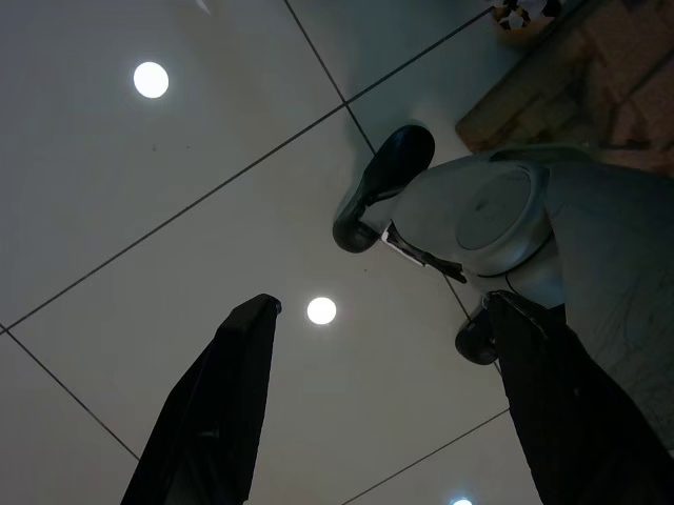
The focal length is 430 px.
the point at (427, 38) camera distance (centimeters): 54.5
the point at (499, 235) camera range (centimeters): 23.1
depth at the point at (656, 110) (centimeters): 47.8
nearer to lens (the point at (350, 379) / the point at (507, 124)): point at (507, 124)
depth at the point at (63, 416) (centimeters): 67.6
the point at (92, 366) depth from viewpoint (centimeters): 66.0
